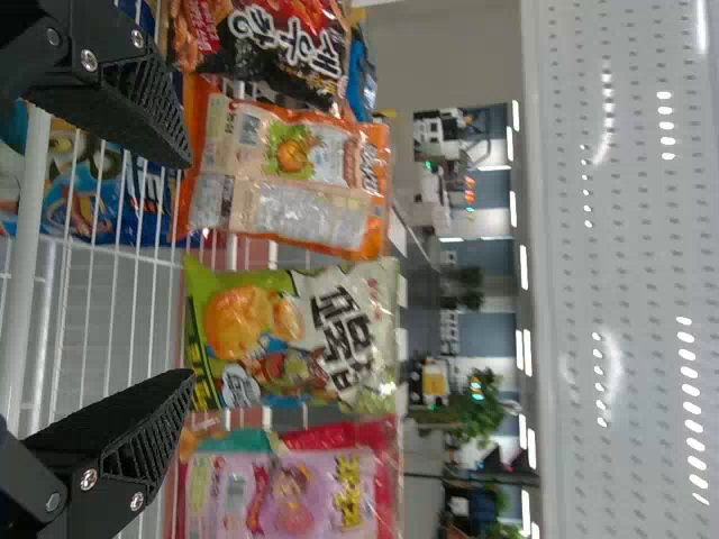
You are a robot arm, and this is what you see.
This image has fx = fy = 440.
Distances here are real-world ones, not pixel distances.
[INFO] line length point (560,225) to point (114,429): 43.3 centimetres.
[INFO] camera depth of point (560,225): 44.6 centimetres.
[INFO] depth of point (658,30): 44.6 centimetres.
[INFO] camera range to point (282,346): 42.7 centimetres.
